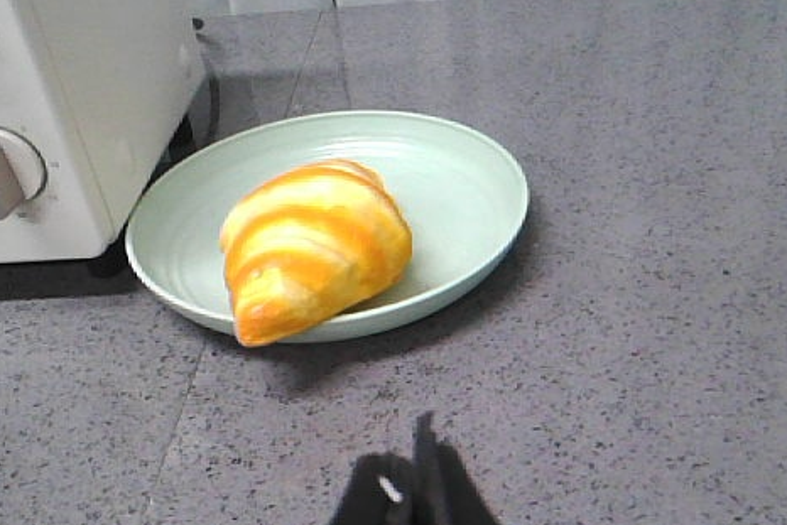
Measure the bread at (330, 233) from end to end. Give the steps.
Real size: about 7.8 cm
Edge pixels: (226, 285), (394, 202)
Apparent size = sqrt((394 - 226)^2 + (285 - 202)^2) = 187 px
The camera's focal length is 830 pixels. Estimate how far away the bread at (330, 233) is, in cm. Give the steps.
Depth = focal length * real size / apparent size = 830 * 7.8 / 187 = 34.6 cm
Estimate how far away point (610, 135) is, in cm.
49.2
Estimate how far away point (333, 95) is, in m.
0.58
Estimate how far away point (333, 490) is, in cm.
29.8
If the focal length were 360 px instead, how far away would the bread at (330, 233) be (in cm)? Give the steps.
Depth = focal length * real size / apparent size = 360 * 7.8 / 187 = 15.0 cm
